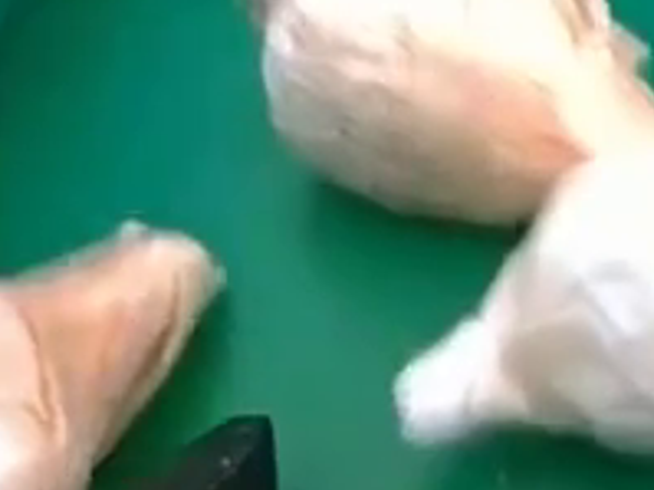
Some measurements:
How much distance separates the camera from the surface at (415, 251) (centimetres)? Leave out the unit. 14.0
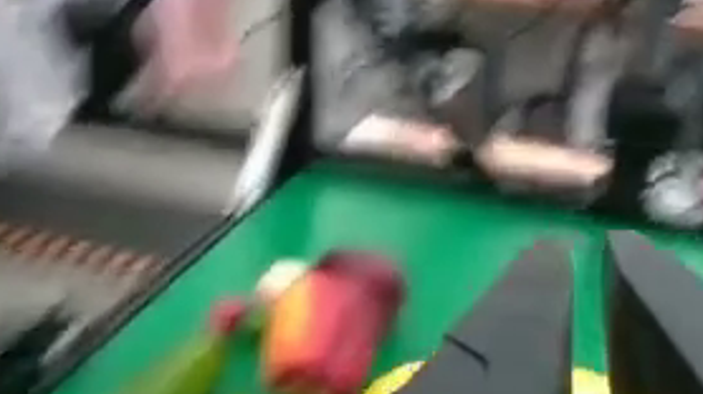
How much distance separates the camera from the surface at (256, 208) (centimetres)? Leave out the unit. 88.2
